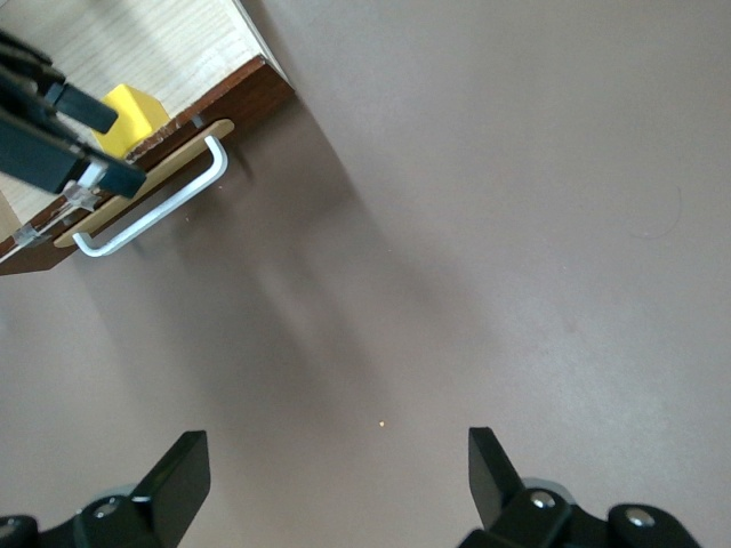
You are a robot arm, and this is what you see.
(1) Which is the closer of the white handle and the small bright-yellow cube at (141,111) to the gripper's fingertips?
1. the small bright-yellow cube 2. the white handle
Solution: 2
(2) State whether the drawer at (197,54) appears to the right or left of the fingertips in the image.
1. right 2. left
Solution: 2
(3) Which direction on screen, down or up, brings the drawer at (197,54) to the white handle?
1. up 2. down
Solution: 2
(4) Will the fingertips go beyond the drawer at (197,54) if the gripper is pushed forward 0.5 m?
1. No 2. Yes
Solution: 2
